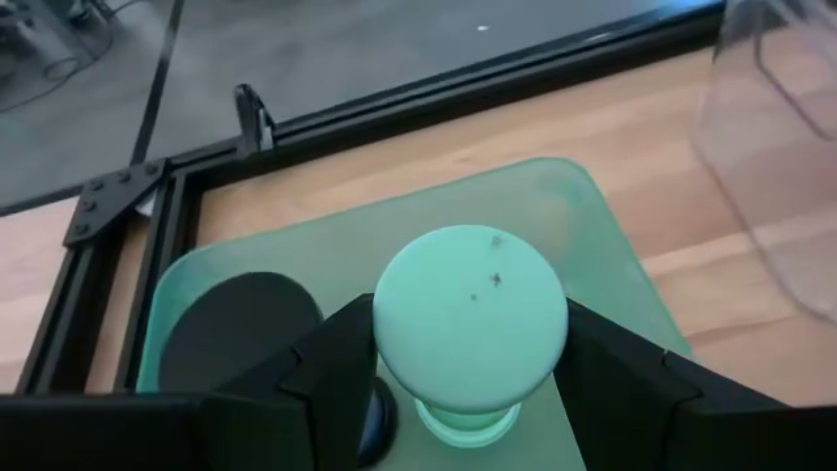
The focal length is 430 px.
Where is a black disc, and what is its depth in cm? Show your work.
Position in the image: (242, 329)
Edge pixels: (159, 369), (302, 288)
Apparent size = √((302 − 159)² + (369 − 288)²) = 164 px
Actual size ≈ 4.4 cm
Distance = focal length × actual size / apparent size = 430 × 4.4 / 164 = 11.5 cm
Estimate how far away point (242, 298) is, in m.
0.123
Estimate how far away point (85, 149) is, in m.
1.896
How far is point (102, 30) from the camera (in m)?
2.603
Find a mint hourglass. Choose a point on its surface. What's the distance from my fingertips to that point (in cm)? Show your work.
Where the fingertips would meet: pixel (461, 313), depth ≈ 11.0 cm
Mint hourglass: pixel (471, 321), depth ≈ 9.4 cm
Forward = object depth − fingertip depth = 9.4 − 11.0 = -1.6 cm
Right of the fingertips ≈ 0.1 cm
Down from the fingertips ≈ -0.1 cm
Total distance = √(forward² + right² + down²) = √((-1.6)² + 0.1² + (-0.1)²) = 1.6 cm
